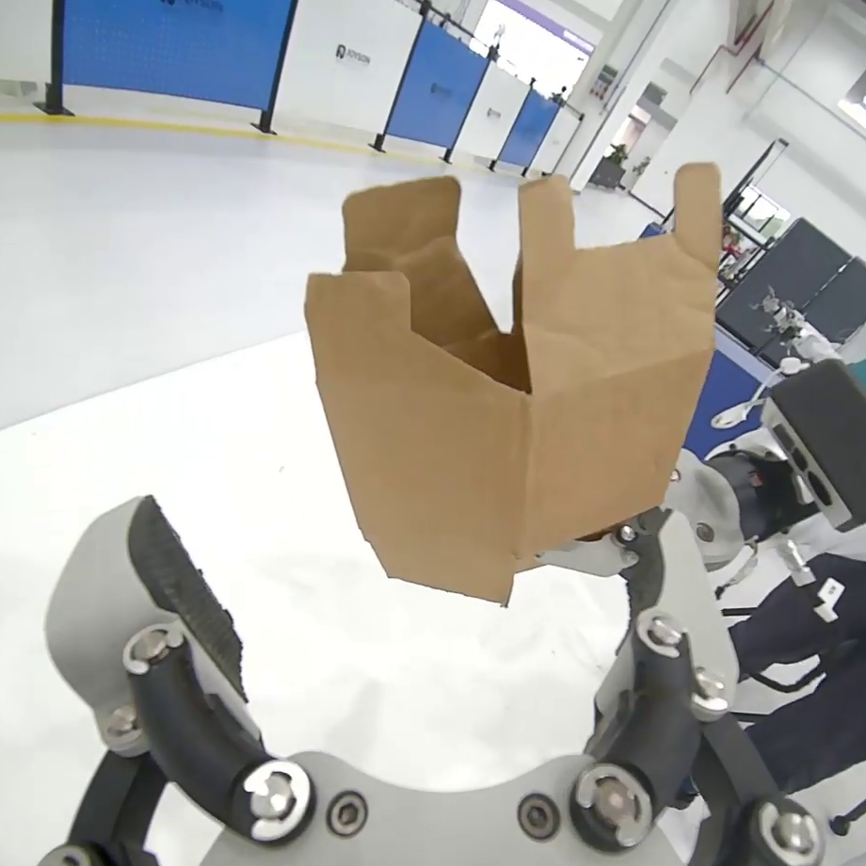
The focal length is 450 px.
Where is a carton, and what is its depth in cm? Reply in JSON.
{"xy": [503, 408], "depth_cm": 15.9}
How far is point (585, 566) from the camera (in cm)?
25.1
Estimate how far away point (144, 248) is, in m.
1.600
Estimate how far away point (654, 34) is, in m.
4.820
